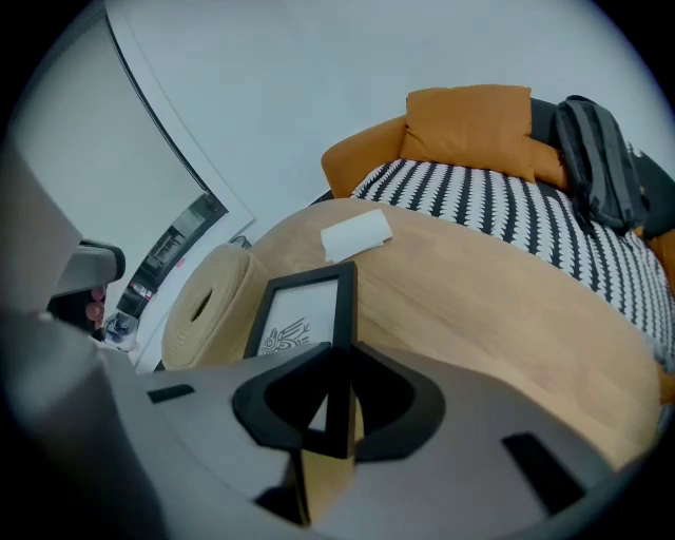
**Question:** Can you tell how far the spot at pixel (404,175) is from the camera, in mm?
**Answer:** 503 mm.

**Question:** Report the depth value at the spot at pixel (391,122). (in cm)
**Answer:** 54.2 cm.

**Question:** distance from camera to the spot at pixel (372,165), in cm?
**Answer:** 54.2 cm.

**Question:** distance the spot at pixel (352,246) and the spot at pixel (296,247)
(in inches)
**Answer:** 5.5 in.

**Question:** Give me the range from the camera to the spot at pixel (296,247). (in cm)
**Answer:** 33.3 cm.

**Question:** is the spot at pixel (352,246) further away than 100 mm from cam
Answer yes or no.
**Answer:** Yes.

